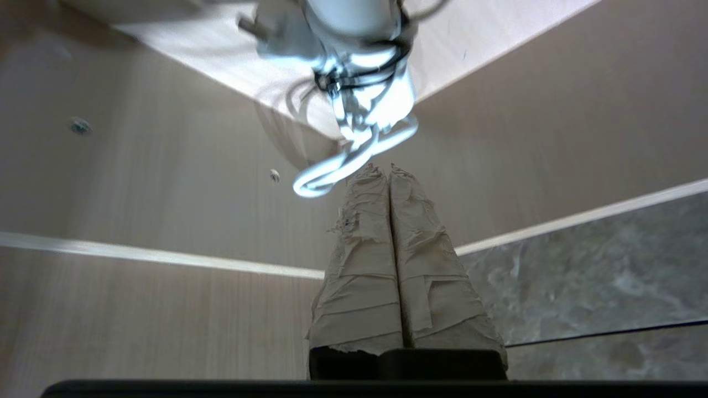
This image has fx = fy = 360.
Operator: Checking: how far is the spot at (572,82) from my camera right now (centimeters)?
Robot: 20.0 cm
Operator: Tell me the distance from the viewpoint to the spot at (688,172). Report lengths in centimeters.
Robot: 16.1 cm
Operator: Find which of the spot at (667,331) and the spot at (683,53) lies farther from the camera.
Robot: the spot at (667,331)
